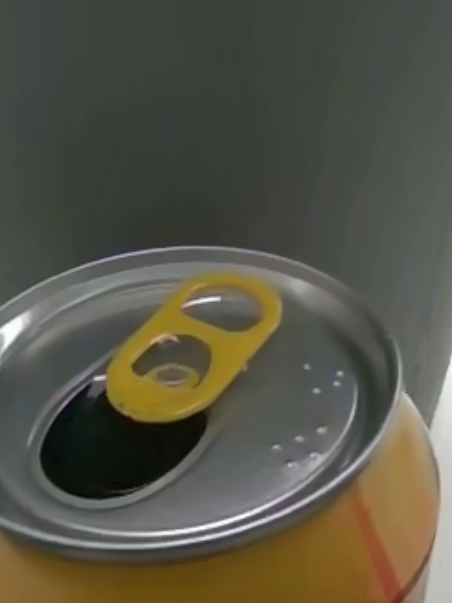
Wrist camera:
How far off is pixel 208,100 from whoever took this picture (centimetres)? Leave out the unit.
11
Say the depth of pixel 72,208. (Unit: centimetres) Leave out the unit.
12
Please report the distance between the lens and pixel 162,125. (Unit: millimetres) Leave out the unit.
114
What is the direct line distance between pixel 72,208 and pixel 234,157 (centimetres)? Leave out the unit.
3
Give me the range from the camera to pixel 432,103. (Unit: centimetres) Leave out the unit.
13
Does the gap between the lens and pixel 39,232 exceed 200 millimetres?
No.
